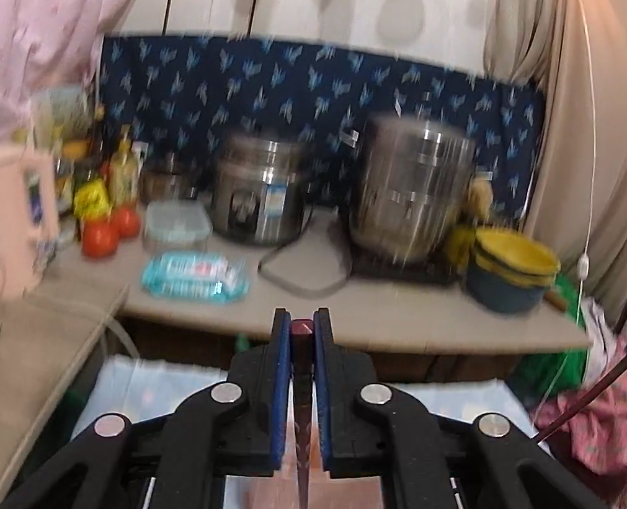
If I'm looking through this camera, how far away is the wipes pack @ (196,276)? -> Approx. 69.8 cm
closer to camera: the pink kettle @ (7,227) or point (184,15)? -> The pink kettle @ (7,227)
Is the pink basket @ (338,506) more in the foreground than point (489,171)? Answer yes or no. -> Yes
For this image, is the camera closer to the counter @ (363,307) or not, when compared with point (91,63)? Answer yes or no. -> Yes
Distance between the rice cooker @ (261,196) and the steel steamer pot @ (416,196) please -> Approx. 35.3 cm
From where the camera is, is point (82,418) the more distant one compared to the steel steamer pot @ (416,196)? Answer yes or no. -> No
